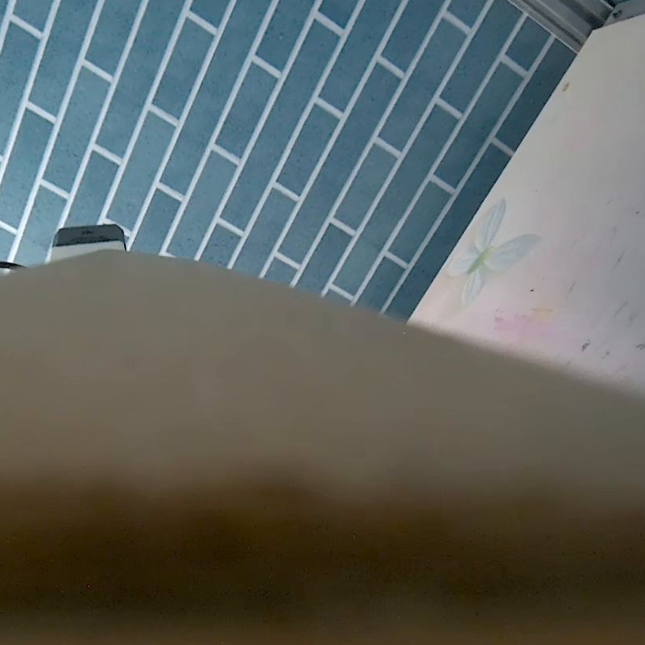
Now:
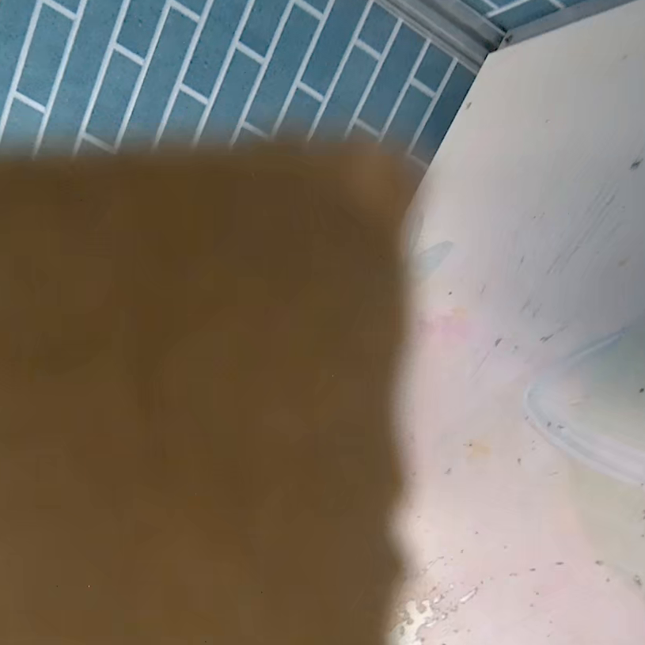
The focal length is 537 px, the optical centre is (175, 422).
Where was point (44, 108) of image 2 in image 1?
[112, 77]
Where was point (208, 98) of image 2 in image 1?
[281, 71]
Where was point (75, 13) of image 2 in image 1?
out of view
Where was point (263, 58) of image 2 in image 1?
[342, 29]
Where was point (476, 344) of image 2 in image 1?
[560, 347]
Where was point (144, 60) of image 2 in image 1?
[217, 29]
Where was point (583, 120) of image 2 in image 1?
out of view
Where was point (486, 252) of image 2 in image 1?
[577, 247]
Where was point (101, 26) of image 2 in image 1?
out of view
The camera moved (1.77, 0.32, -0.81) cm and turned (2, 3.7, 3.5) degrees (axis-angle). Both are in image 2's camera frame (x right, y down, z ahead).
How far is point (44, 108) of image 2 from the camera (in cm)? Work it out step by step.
Match in image 1: (112, 77)
Lens distortion: small, but non-square pixels can throw off triangulation
Depth by eye ≈ 60.4 cm
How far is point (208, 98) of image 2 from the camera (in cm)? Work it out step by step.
Match in image 1: (281, 71)
Lens distortion: small, but non-square pixels can throw off triangulation
Depth by eye ≈ 62.1 cm
